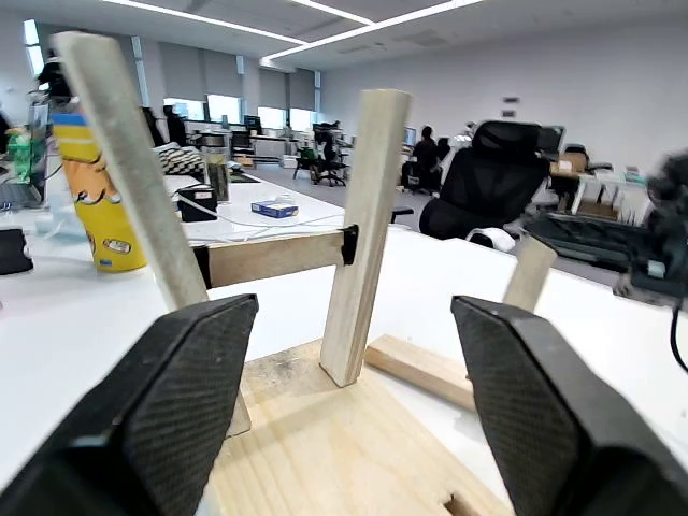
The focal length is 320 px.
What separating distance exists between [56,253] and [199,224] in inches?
10.48

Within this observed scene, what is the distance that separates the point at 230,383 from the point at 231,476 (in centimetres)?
13.8

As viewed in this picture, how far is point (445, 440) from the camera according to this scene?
250 mm

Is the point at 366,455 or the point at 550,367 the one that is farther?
the point at 366,455

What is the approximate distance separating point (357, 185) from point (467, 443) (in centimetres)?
21.0

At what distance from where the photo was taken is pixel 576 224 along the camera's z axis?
237 mm

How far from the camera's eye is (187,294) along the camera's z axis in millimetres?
165

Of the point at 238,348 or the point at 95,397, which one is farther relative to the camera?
the point at 238,348

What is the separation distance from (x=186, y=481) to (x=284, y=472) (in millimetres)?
146

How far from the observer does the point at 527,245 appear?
246 millimetres

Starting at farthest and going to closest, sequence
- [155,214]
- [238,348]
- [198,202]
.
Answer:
1. [198,202]
2. [155,214]
3. [238,348]

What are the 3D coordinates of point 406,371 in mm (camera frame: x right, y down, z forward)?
(52, 83, 298)

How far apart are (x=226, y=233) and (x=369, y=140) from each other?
54.4 centimetres

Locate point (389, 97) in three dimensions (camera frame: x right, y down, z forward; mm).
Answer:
(24, -113, 200)

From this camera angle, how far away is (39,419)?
233 mm

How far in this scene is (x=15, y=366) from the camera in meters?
0.280

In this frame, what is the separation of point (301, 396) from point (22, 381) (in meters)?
0.234

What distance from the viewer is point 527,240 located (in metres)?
0.248

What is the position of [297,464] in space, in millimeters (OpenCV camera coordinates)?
(-32, 110, 195)

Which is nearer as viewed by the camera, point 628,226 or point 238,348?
point 238,348

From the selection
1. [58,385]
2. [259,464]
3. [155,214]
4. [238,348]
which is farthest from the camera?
[58,385]

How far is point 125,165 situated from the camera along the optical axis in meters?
0.140

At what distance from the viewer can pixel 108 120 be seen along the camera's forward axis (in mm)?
134
